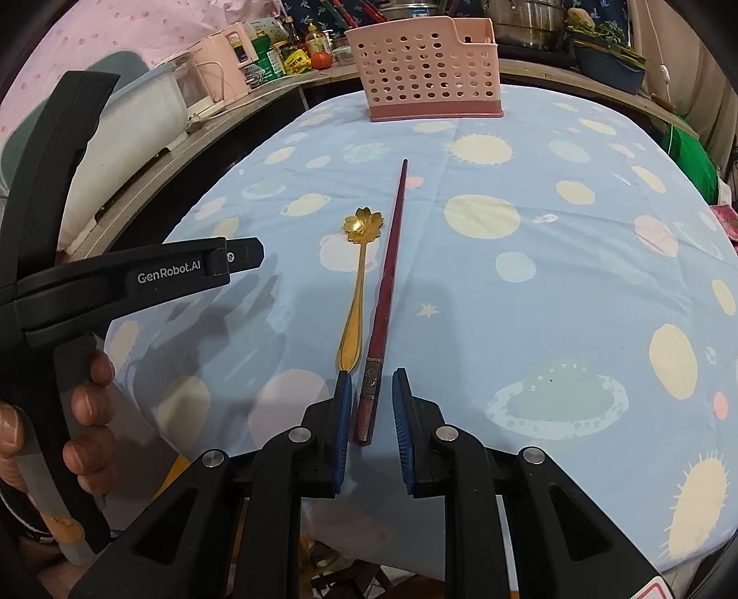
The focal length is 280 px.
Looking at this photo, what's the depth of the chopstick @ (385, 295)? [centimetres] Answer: 15.6 centimetres from the camera.
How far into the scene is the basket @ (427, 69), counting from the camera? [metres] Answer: Roughly 0.252 metres.
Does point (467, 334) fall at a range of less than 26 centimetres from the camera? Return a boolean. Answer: True
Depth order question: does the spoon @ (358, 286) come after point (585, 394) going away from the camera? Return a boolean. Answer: True
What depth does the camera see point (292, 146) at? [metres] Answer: About 0.343 metres.
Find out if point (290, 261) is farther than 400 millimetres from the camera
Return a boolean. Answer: False
